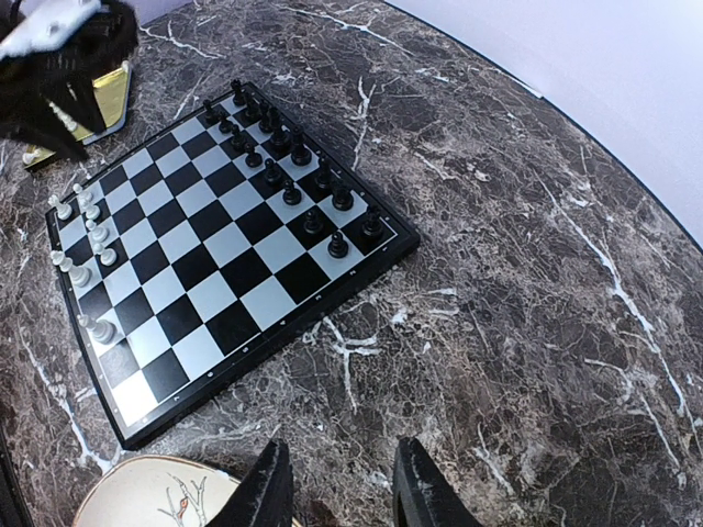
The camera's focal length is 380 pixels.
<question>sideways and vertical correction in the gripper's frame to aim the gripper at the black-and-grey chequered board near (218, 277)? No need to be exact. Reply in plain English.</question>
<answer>The gripper should go 97 millimeters to the left and 44 millimeters down.</answer>
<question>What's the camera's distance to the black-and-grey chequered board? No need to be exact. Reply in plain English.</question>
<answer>Its depth is about 283 millimeters.</answer>
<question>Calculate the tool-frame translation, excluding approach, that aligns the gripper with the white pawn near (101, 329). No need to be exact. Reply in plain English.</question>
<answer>To center the white pawn near (101, 329) on the tool axis, the gripper moves 192 millimeters to the left and 70 millimeters down.</answer>
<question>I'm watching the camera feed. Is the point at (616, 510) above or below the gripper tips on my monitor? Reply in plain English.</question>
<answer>In the photo, the point at (616, 510) is below the gripper tips.</answer>
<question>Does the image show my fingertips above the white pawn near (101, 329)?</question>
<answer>No.</answer>
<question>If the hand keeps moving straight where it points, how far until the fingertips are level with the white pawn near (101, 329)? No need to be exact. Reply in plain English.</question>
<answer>145 millimeters.</answer>
